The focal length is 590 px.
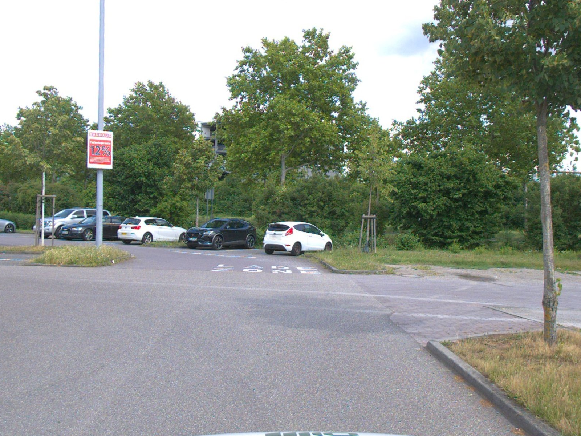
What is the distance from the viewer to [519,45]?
20.1 ft

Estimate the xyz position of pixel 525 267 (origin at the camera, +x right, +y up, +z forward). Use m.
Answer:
(8.18, -1.64, 20.59)

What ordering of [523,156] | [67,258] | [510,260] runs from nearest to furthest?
[67,258], [510,260], [523,156]

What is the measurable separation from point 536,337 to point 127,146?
49.1m

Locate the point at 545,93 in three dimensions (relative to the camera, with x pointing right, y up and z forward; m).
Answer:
(2.69, 1.24, 6.21)

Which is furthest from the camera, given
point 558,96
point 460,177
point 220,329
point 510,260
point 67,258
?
point 460,177

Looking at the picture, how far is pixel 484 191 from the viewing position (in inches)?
1214

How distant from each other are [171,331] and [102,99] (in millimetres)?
14043

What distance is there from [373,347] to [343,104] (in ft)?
129

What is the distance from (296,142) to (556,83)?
39.0 meters

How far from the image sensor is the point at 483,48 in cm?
634

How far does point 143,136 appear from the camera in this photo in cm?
5217

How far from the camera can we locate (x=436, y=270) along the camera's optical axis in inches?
704

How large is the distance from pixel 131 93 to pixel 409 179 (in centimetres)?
3312

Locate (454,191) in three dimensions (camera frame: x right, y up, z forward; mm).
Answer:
(8367, 1290, 30078)

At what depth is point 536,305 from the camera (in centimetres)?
1064

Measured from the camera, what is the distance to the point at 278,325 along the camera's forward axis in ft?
26.5

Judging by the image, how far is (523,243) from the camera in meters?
30.8

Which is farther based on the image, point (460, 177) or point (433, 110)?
point (433, 110)

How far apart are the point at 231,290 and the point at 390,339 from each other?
523 centimetres

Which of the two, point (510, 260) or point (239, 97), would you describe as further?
point (239, 97)

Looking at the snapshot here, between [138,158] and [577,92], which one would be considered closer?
[577,92]

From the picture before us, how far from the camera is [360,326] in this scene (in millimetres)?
8170
